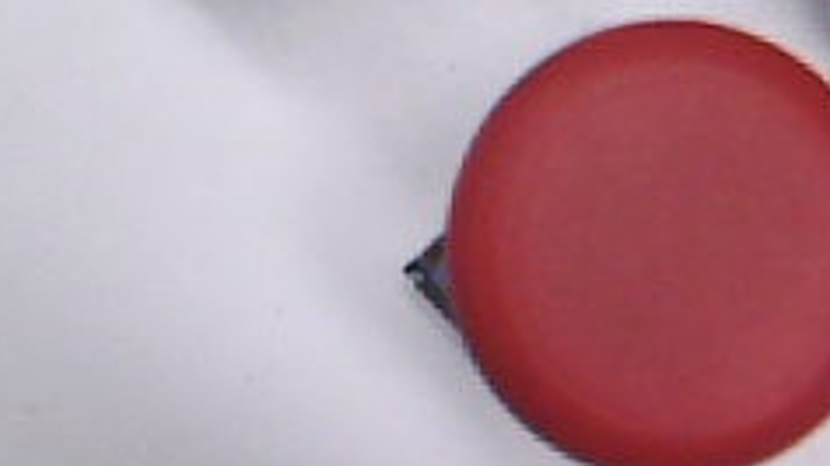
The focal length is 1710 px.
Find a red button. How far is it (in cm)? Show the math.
Location: (674, 211)
Endpoints: (533, 75), (813, 425)
Apparent span = √((813 − 533)² + (425 − 75)²) = 448 px
True span ≈ 3.7 cm
Distance from the camera = focal length × true span / apparent span = 1710 × 3.7 / 448 = 14.1 cm
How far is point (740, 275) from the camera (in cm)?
14.2
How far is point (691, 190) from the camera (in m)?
0.14
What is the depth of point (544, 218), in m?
0.14
